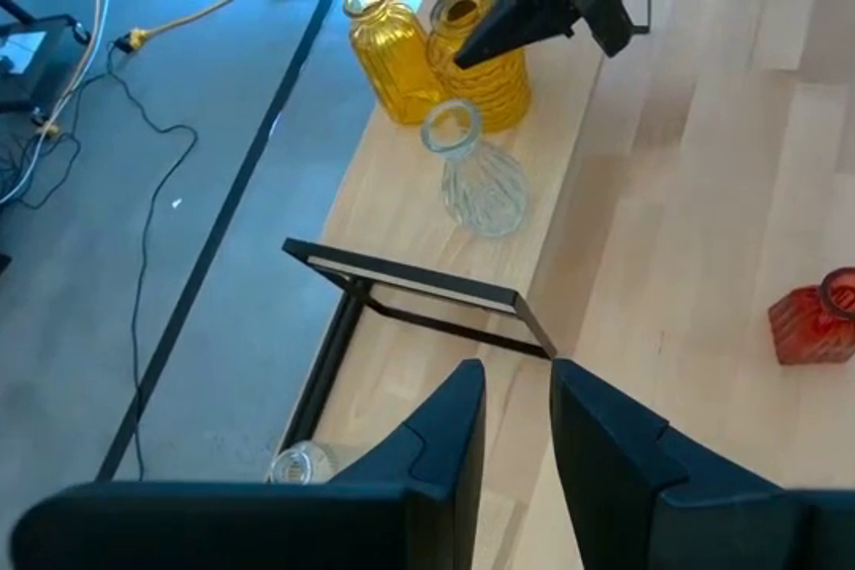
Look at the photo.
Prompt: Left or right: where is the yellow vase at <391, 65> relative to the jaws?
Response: Left.

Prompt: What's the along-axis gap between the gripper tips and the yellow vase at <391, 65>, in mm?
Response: 328 millimetres.

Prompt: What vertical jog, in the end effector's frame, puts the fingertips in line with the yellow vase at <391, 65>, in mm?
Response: 84 millimetres up.

